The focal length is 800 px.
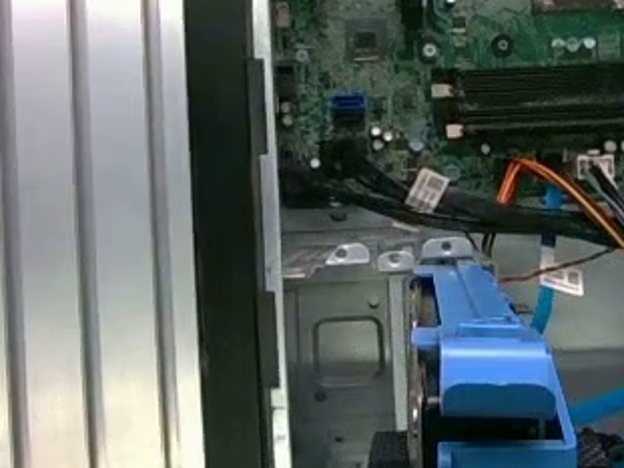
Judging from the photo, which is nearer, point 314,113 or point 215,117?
point 215,117

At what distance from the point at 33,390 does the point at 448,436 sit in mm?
376

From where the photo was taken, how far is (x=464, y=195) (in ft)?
1.13

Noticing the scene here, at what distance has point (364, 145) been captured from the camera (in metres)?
0.40

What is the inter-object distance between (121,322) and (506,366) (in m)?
0.35

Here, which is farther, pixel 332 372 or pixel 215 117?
pixel 332 372

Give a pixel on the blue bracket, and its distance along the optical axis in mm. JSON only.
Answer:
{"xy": [496, 446], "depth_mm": 120}

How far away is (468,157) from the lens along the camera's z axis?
40.5 centimetres

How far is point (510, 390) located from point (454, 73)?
0.963ft

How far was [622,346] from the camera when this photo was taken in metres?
0.42

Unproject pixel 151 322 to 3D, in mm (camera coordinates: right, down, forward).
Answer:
(-84, 46, 450)

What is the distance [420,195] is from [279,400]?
116 mm

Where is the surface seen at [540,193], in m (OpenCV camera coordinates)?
(0.112, -0.019, 0.380)

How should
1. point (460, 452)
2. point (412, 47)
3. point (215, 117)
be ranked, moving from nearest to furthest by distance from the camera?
1. point (460, 452)
2. point (215, 117)
3. point (412, 47)

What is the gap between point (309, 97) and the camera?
1.357 feet

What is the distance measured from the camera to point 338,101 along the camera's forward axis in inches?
15.95

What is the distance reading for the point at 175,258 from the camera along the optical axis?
447 mm

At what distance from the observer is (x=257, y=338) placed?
26.5 cm
